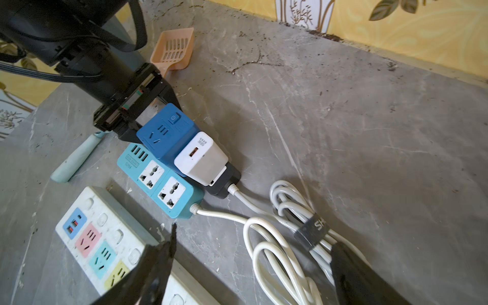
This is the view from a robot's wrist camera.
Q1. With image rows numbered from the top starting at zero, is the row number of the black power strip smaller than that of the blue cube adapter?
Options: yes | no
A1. no

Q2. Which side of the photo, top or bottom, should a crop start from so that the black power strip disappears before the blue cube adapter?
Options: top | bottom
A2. bottom

